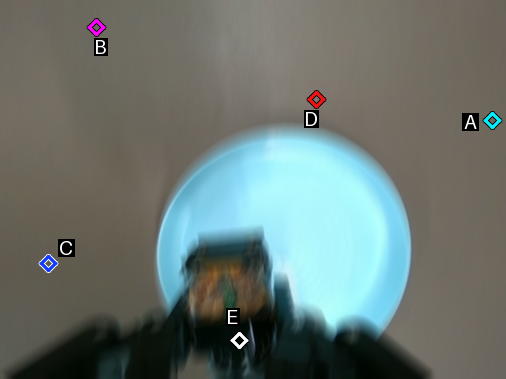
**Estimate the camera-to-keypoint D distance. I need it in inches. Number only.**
9.0

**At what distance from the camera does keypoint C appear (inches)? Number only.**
9.2

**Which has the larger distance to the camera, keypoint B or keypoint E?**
keypoint B

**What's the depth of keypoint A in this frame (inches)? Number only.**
9.4

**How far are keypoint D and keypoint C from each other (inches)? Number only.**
9.4

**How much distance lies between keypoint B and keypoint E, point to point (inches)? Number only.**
8.9

